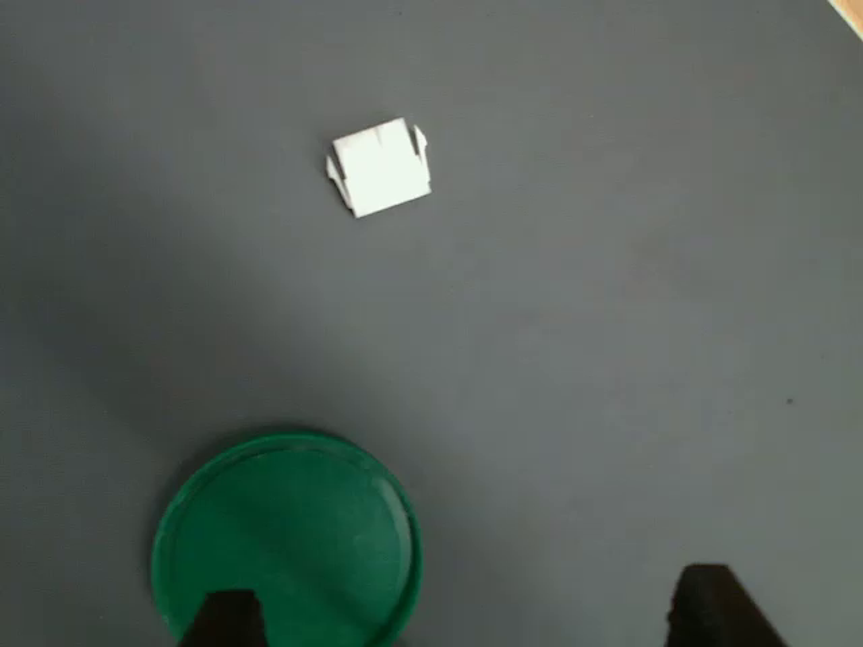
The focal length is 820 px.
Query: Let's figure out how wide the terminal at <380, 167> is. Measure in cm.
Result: Close to 3.1 cm.
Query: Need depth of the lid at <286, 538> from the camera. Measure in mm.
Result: Somewhere near 275 mm.
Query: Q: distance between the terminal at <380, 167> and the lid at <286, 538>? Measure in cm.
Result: They're about 12.6 cm apart.
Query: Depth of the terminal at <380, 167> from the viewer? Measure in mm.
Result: I'd say 256 mm.
